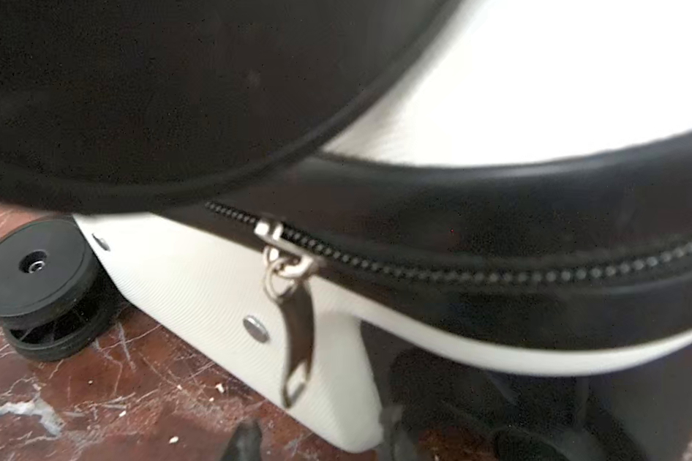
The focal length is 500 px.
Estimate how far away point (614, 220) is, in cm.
6.8
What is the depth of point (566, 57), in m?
0.064
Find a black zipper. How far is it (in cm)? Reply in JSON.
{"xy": [616, 268], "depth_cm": 7.2}
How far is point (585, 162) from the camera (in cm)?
6.5
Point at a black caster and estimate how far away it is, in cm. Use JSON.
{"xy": [45, 292], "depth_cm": 22.5}
